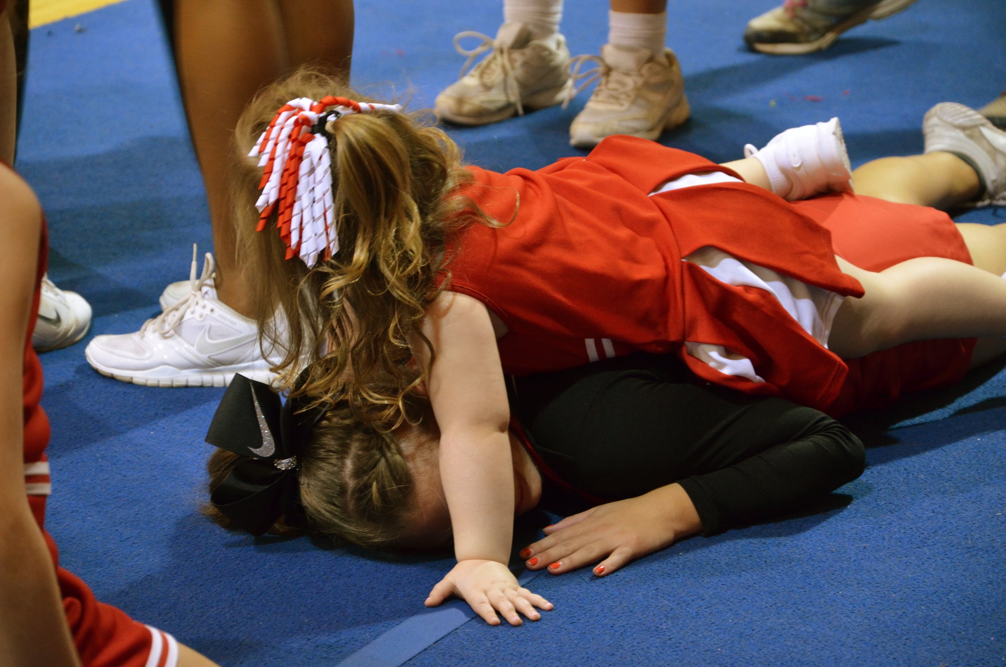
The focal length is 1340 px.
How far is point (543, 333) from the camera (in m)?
1.253
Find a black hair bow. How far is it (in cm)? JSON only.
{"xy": [260, 455], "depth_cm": 125.1}
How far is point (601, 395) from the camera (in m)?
1.296
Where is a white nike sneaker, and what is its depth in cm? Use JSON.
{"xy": [185, 344], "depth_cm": 155.9}
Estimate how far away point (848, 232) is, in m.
1.464
